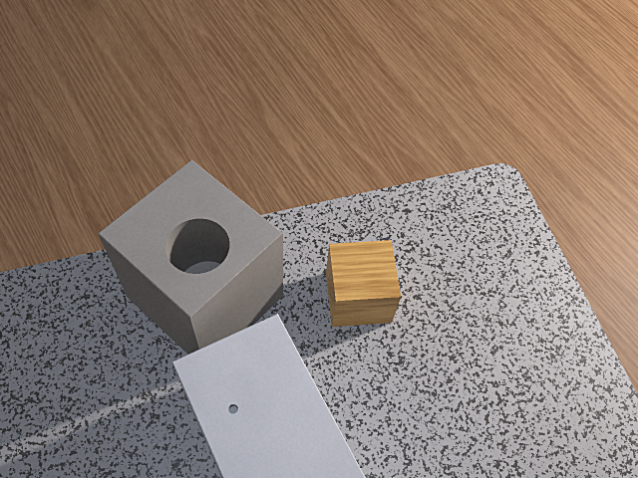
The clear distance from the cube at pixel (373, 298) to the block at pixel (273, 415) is 3.7 cm.
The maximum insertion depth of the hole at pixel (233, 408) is 0.4 cm.
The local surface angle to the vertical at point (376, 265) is 90°.
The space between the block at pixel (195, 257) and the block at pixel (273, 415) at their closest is 0.8 cm.
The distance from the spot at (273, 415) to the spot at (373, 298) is 9.4 cm.
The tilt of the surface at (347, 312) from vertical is 0°.
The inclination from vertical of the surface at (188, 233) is 0°.
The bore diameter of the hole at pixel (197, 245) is 3.4 cm.
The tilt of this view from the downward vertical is 30°.
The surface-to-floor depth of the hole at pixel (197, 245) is 4.9 cm.
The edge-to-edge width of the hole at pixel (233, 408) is 0.5 cm.
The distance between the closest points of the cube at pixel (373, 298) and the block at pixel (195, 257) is 2.9 cm.
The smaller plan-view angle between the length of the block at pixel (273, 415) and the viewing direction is 32°.
